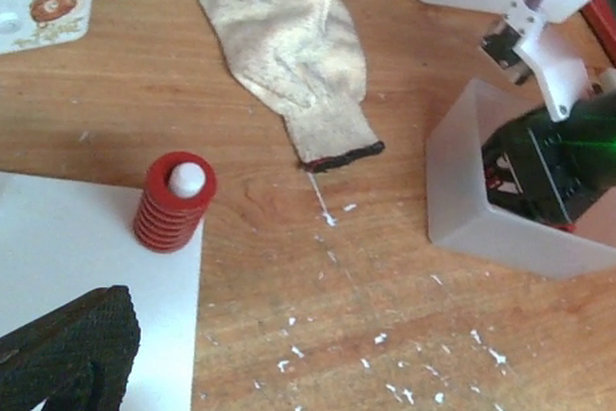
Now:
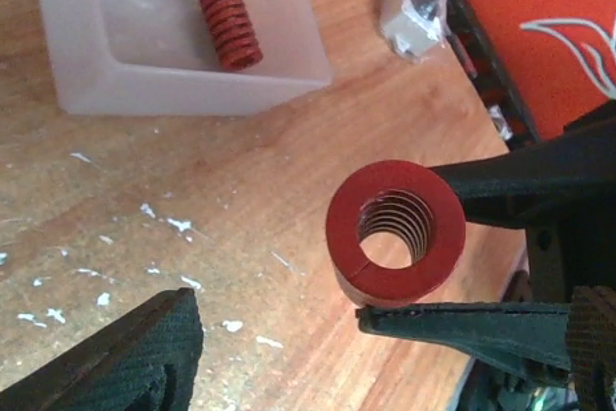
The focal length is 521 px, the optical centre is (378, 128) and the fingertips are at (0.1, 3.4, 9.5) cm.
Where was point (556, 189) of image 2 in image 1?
out of view
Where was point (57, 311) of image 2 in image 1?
[409, 393]
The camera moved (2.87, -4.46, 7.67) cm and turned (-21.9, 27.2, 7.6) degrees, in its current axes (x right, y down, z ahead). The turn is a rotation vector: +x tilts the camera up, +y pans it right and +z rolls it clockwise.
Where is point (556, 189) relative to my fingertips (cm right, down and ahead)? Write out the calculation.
Same point in image 1: out of view, so can't triangulate
Depth by eye: about 14.1 cm
Right of the camera = (x - centre x) * depth / focal length = (556 - 378) * 14.1 / 521 = 4.8 cm
Down from the camera = (y - centre y) * depth / focal length = (189 - 128) * 14.1 / 521 = 1.7 cm
From the fingertips = (right, down, depth) - fingertips = (4.8, 1.7, 14.1) - (0.1, 3.4, 9.5) = (4.7, -1.7, 4.6) cm
Would closing now pinch that exact spot? no
